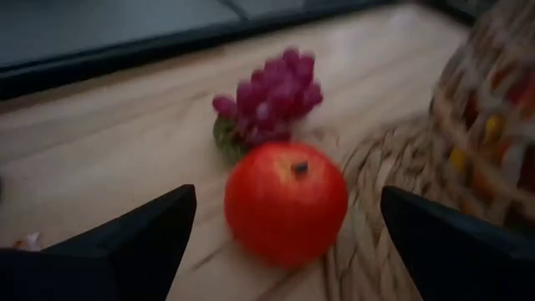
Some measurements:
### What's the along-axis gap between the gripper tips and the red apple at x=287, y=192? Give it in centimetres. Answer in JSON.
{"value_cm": 2.9}

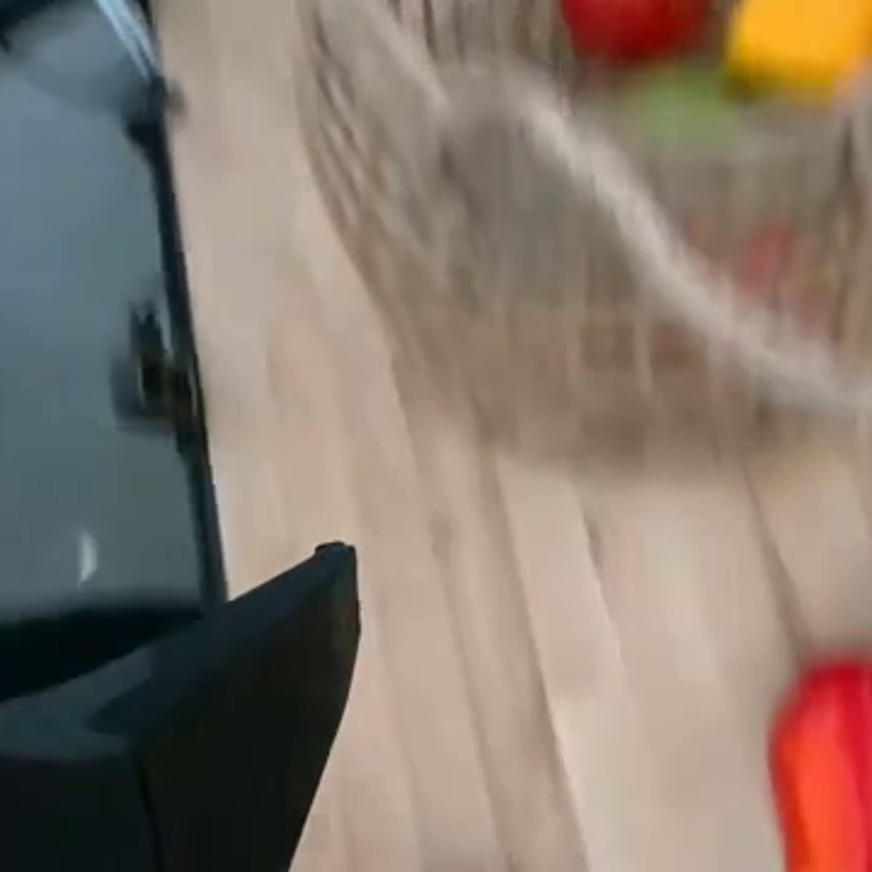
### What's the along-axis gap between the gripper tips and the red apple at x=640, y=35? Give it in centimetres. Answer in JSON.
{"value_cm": 36.6}

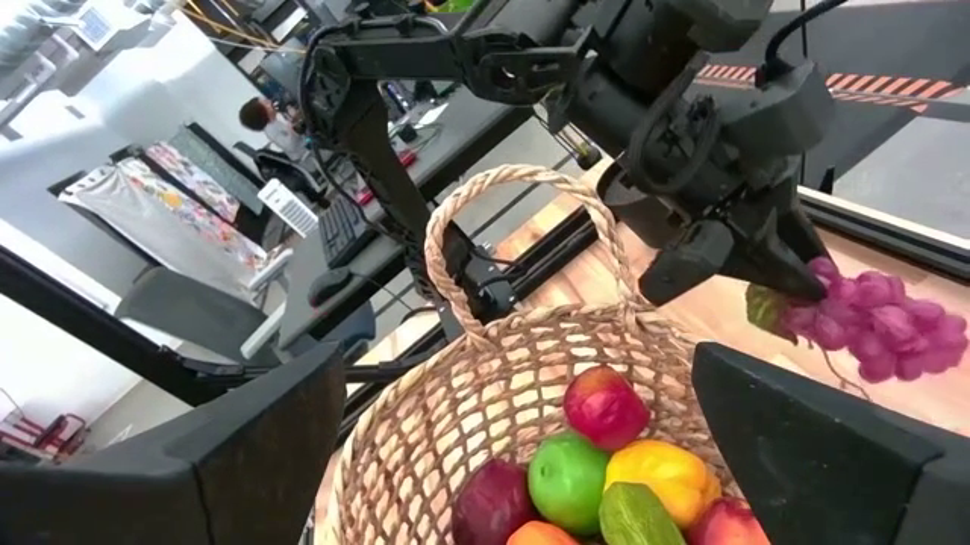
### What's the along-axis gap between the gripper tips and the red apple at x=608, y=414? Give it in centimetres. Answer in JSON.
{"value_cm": 21.1}

